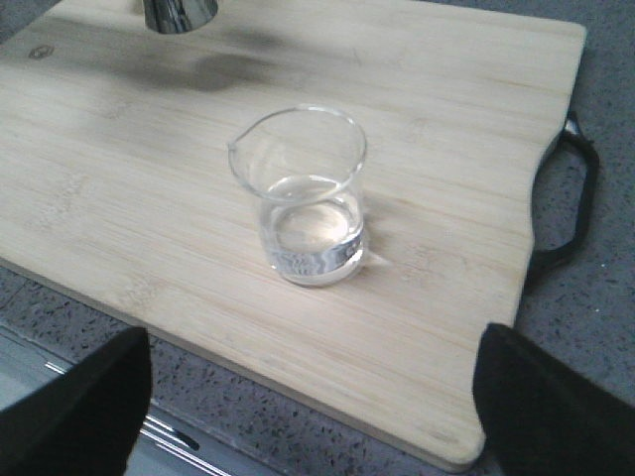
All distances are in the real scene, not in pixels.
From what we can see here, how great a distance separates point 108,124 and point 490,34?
237 millimetres

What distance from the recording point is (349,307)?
19.7 cm

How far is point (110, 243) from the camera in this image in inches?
9.00

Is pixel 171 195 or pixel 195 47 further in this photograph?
pixel 195 47

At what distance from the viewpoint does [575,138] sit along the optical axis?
0.839 ft

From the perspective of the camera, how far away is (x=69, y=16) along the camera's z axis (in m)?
0.36

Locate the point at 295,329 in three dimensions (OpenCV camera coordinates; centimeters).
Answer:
(-1.0, 4.1, 19.2)

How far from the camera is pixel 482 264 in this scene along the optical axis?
8.06 inches

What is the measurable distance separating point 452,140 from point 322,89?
84mm

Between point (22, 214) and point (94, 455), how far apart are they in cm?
19.7

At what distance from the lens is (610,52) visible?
314 mm

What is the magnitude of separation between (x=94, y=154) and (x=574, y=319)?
25.2cm

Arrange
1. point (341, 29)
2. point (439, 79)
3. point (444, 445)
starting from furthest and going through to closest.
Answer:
point (341, 29), point (439, 79), point (444, 445)

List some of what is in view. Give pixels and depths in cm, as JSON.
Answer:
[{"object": "black handle", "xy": [571, 197], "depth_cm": 24.5}]

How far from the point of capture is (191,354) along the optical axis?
0.21m

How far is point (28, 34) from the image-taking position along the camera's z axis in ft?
1.14

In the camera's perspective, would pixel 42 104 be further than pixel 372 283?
Yes

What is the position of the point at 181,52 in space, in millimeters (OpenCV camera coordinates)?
(-93, -116, 323)
